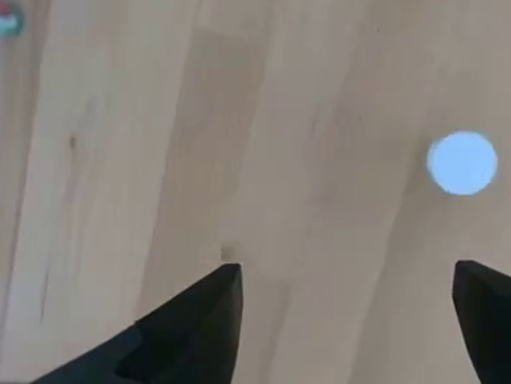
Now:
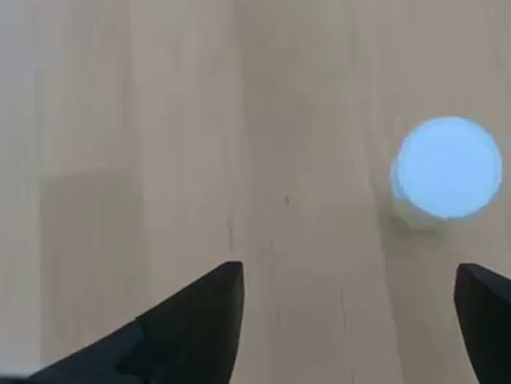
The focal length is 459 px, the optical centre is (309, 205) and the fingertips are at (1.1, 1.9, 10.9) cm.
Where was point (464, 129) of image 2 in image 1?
[478, 148]
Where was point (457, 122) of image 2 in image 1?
[474, 138]
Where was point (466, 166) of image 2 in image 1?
[468, 169]
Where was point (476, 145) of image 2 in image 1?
[480, 159]
